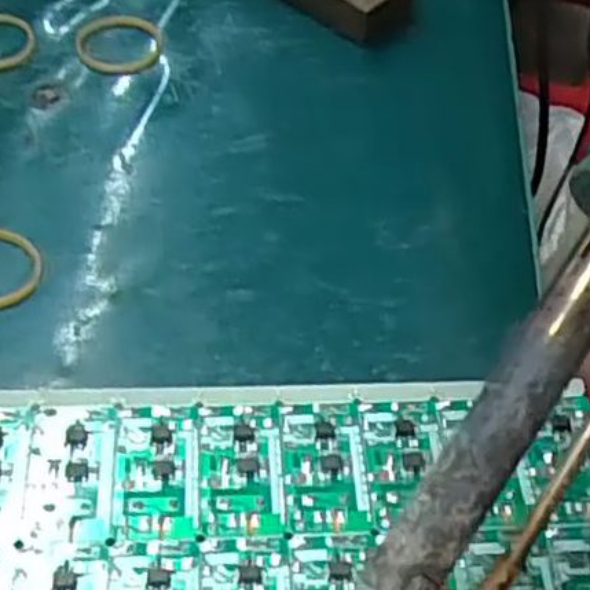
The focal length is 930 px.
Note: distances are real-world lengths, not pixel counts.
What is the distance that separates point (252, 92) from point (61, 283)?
0.102m

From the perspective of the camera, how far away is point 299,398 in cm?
22.7

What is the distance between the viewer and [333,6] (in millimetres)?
337

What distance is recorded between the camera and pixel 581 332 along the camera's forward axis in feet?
0.544

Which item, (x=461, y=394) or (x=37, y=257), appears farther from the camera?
(x=37, y=257)

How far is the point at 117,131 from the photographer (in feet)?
1.002

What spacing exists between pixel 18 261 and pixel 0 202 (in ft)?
0.084

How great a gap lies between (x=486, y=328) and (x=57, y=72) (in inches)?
6.67

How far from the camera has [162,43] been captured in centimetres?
33.4

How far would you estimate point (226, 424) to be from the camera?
0.724 feet

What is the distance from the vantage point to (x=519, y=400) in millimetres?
164

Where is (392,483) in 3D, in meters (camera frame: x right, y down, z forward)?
(0.022, 0.043, 0.212)

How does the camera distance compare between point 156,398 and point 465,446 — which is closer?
point 465,446

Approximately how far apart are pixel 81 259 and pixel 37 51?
0.098 metres

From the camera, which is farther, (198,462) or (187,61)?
(187,61)

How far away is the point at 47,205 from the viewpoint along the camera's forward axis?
28.0 cm

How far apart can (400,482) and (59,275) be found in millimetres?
114

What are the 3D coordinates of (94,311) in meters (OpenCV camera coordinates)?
(-0.055, 0.005, 0.254)

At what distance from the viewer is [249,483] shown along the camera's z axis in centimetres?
21.0

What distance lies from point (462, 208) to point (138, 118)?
0.110 metres

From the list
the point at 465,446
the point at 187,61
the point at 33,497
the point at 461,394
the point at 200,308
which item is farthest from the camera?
the point at 187,61

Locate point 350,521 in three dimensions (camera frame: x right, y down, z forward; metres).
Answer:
(0.012, 0.051, 0.206)

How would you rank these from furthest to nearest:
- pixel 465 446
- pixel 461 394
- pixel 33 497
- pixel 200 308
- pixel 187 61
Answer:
pixel 187 61
pixel 200 308
pixel 461 394
pixel 33 497
pixel 465 446
